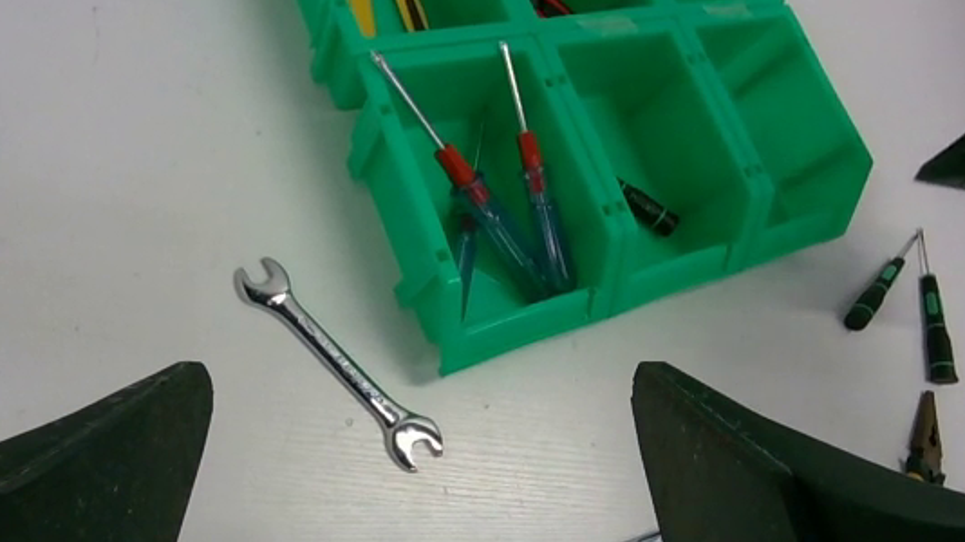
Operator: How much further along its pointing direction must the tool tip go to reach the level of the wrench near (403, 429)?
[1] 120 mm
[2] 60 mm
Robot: [1]
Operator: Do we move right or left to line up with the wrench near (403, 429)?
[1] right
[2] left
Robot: [2]
